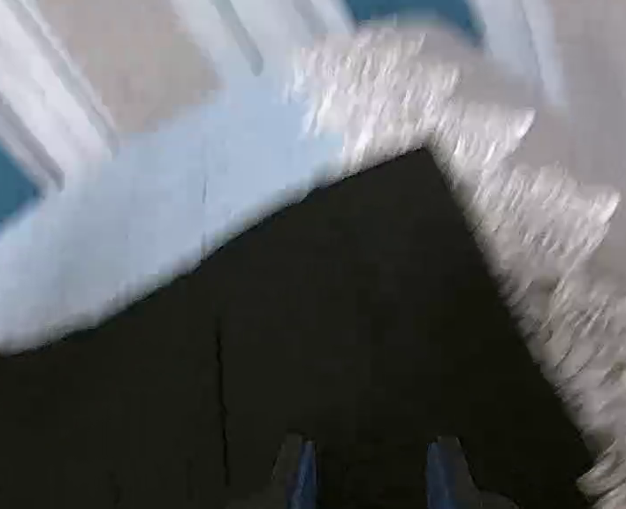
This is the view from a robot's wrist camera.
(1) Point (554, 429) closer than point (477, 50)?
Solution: yes
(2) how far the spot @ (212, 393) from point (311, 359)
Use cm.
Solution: roughly 4.7 cm
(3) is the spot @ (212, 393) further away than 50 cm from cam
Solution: no
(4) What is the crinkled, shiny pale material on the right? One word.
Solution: Fabric
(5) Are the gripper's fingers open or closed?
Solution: Open, with a gap between
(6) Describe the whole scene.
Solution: A large, flat black shape with a sharp corner fills the lower part of the view, with two gripper fingertips in front of it at the bottom edge. Behind it are a pale blue area and stripes of white, beige and teal. Crinkled, shiny pale grey material runs down the right side.
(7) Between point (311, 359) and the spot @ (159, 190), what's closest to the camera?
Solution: point (311, 359)
